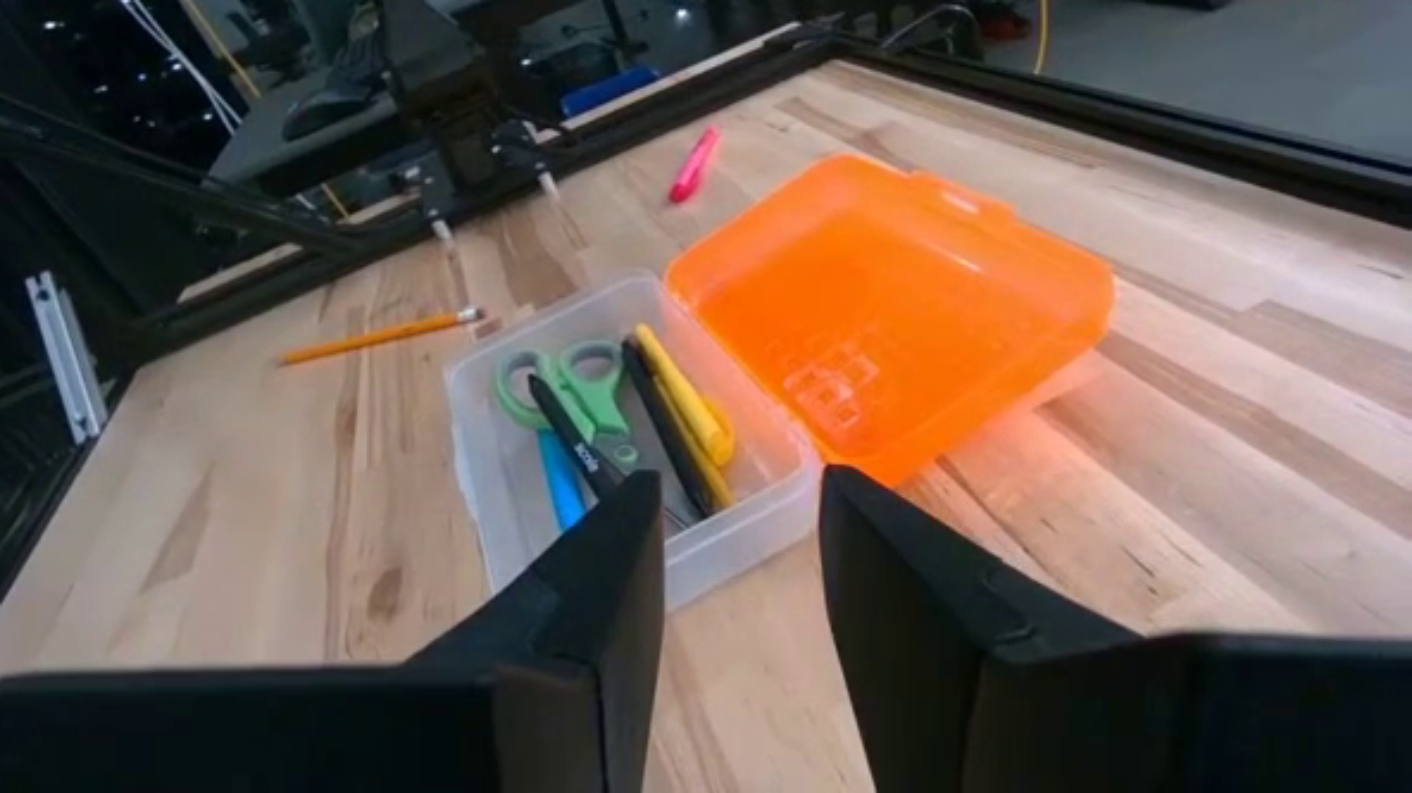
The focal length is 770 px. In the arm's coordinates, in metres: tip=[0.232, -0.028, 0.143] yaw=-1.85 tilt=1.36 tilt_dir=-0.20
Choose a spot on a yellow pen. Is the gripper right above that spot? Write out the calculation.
Yellow pen: at (715, 439)
Where the gripper would land: below the picture
Offset right in the picture ≈ -0.037 m
Offset up in the picture ≈ 0.188 m
Picture right, in the arm's axes = (cos(yaw), sin(yaw)) = (cos(-1.85), sin(-1.85)) = (-0.276, -0.961)
Picture up, in the arm's axes = (-sin(yaw), cos(yaw)) = (0.961, -0.276)
Move = offset right × picture right + offset up × picture up = -0.037 × (-0.276, -0.961) + 0.188 × (0.961, -0.276) = (0.191, -0.016) m
New position = tip + move = (0.232, -0.028) + (0.191, -0.016) = (0.423, -0.044) m
Distance to move = √(0.191² + (-0.016)²) = 0.192 m
Lined up (within 0.02 m)? 0.192 ≥ 0.02, so no
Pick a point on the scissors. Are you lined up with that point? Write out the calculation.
Scissors: at (584, 391)
Where the gripper would land: below the picture
Offset right in the picture ≈ -0.102 m
Offset up in the picture ≈ 0.242 m
Picture right, in the arm's axes = (cos(yaw), sin(yaw)) = (cos(-1.85), sin(-1.85)) = (-0.276, -0.961)
Picture up, in the arm's axes = (-sin(yaw), cos(yaw)) = (0.961, -0.276)
Move = offset right × picture right + offset up × picture up = -0.102 × (-0.276, -0.961) + 0.242 × (0.961, -0.276) = (0.261, 0.031) m
New position = tip + move = (0.232, -0.028) + (0.261, 0.031) = (0.493, 0.003) m
Distance to move = √(0.261² + 0.031²) = 0.263 m
Lined up (within 0.02 m)? 0.263 ≥ 0.02, so no
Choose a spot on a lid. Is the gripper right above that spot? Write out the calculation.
Lid: at (896, 306)
Where the gripper would land: below the picture
Offset right in the picture ≈ 0.061 m
Offset up in the picture ≈ 0.260 m
Picture right, in the arm's axes = (cos(yaw), sin(yaw)) = (cos(-1.85), sin(-1.85)) = (-0.276, -0.961)
Picture up, in the arm's axes = (-sin(yaw), cos(yaw)) = (0.961, -0.276)
Move = offset right × picture right + offset up × picture up = 0.061 × (-0.276, -0.961) + 0.260 × (0.961, -0.276) = (0.233, -0.130) m
New position = tip + move = (0.232, -0.028) + (0.233, -0.130) = (0.465, -0.158) m
Distance to move = √(0.233² + (-0.130)²) = 0.267 m
Lined up (within 0.02 m)? 0.267 ≥ 0.02, so no
